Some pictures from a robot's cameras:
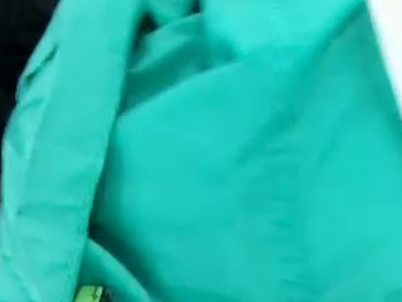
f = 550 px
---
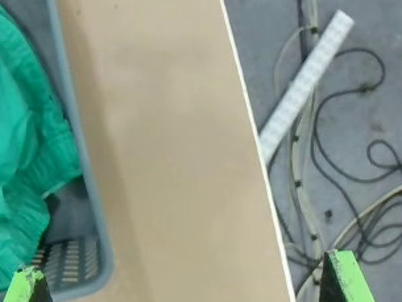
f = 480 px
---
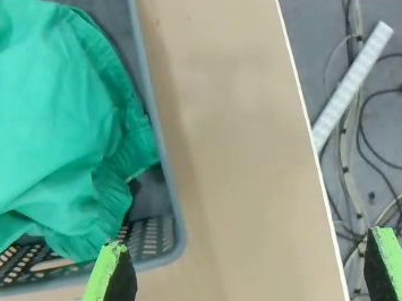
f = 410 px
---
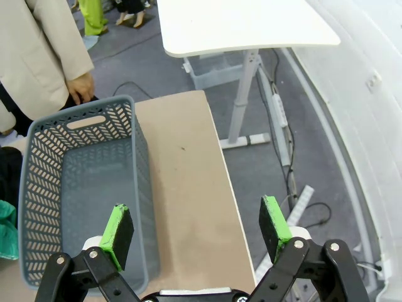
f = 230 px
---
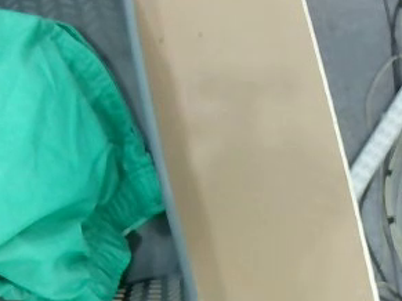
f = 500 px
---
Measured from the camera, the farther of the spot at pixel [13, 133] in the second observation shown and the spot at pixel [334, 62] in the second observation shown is the spot at pixel [334, 62] in the second observation shown.
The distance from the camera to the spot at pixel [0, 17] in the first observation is 239mm.
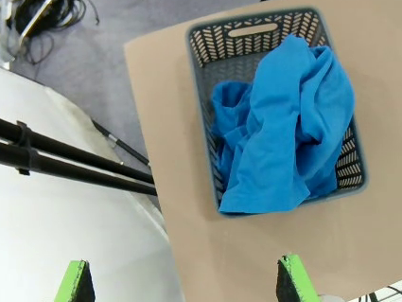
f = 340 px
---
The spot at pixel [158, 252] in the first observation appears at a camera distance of 148mm.
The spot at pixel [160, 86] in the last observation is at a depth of 641mm.
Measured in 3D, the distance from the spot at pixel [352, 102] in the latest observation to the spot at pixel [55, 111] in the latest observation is 1436mm.
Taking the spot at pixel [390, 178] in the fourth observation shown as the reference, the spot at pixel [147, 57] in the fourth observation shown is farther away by 858mm.
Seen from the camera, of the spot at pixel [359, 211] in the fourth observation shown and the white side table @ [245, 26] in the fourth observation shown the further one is the spot at pixel [359, 211] in the fourth observation shown.
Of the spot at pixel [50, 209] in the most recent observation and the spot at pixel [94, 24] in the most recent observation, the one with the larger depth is the spot at pixel [94, 24] in the most recent observation.
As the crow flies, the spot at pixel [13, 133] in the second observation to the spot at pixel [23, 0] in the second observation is 153mm.
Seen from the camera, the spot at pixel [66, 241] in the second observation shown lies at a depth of 409mm.
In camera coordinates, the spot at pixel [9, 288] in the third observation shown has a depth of 308mm.
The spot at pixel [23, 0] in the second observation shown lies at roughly 397mm from the camera.
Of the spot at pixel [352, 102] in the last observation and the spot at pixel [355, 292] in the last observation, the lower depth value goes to the spot at pixel [352, 102] in the last observation.
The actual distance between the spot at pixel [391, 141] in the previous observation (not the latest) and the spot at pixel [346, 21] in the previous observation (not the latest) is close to 363mm.
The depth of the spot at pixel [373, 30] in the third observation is 1325mm.
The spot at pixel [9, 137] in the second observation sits 305mm from the camera.
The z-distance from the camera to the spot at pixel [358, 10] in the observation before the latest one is 1349mm.
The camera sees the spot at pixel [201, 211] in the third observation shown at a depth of 436mm.
